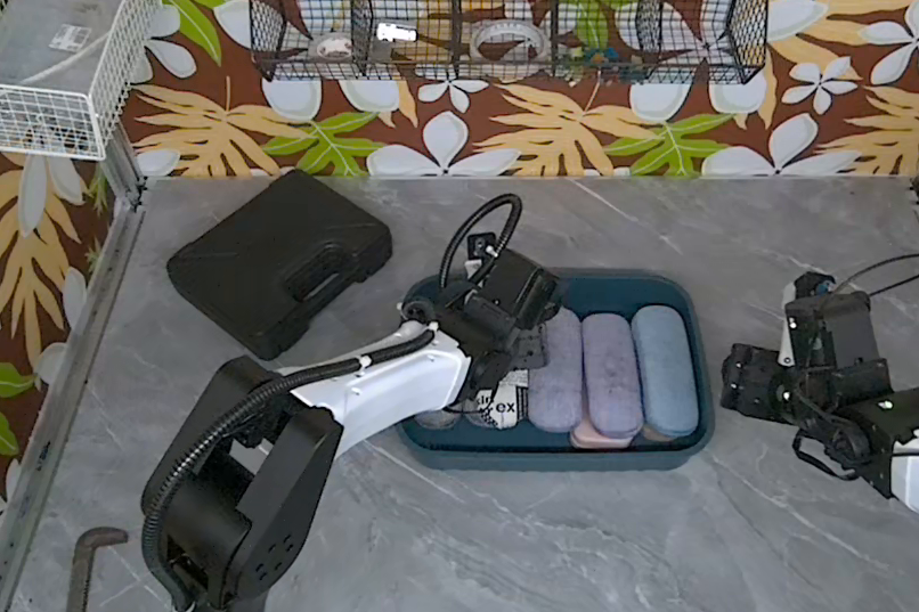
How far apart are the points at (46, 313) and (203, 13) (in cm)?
42.7
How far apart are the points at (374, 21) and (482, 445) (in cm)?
51.9
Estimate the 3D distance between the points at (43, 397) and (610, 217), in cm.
78.6
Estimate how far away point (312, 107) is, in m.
1.169
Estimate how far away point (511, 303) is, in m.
0.748
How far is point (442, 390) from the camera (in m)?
0.673
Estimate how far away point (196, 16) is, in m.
1.050
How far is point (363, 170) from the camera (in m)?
1.261
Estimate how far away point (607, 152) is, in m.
1.233
